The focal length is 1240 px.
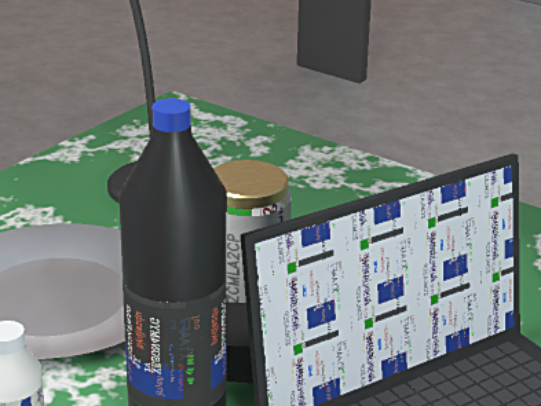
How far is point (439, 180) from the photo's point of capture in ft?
3.728

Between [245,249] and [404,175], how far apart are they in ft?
1.895

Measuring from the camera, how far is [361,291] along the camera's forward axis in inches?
43.97

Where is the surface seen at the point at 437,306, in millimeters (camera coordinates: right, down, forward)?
(159, 98, 1173)

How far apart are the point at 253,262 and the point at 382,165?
586 millimetres

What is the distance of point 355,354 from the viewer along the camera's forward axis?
1.132m

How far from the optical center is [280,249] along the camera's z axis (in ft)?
3.464

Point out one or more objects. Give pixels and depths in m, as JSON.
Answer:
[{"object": "plate", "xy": [32, 289], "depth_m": 1.316}, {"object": "bottle", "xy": [11, 402], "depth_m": 1.028}, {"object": "laptop", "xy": [423, 368], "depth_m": 1.184}]

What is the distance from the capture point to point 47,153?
5.291 ft

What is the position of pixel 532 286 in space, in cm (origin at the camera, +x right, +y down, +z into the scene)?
(28.6, 9.2, 134.5)

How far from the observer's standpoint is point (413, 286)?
115.1 centimetres

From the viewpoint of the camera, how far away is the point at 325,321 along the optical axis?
3.618ft

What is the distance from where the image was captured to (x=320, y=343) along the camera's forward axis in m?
1.106

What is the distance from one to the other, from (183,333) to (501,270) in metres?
0.348
